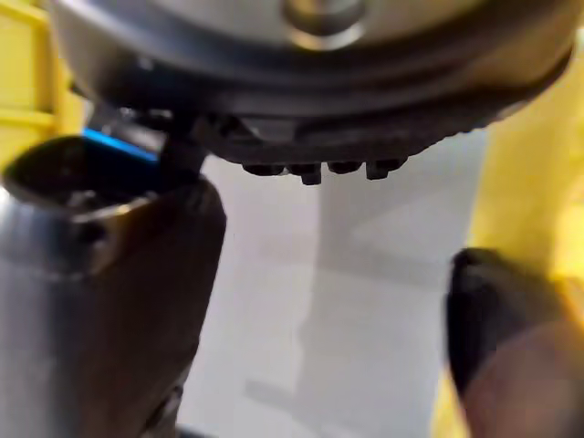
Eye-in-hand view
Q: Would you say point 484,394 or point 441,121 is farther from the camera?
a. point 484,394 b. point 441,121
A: a
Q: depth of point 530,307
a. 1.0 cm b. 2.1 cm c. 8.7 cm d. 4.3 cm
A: c
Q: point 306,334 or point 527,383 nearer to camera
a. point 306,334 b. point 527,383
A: b
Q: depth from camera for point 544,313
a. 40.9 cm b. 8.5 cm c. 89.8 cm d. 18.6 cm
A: b
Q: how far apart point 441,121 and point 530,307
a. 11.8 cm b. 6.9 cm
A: b
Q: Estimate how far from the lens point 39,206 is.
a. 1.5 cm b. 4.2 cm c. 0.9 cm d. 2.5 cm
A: b
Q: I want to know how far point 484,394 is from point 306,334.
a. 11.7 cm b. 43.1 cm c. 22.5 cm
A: a
